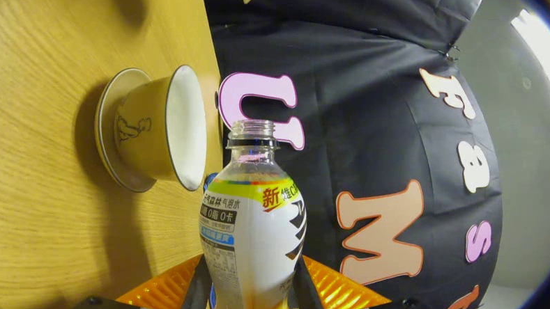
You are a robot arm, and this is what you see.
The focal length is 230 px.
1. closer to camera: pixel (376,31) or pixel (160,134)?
pixel (160,134)
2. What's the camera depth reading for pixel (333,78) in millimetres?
approx. 721 mm
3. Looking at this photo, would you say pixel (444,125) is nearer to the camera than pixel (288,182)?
no
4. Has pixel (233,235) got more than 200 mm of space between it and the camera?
no
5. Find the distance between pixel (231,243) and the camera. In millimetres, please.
approx. 91 mm
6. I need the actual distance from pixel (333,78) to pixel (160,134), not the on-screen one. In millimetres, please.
approx. 749 mm
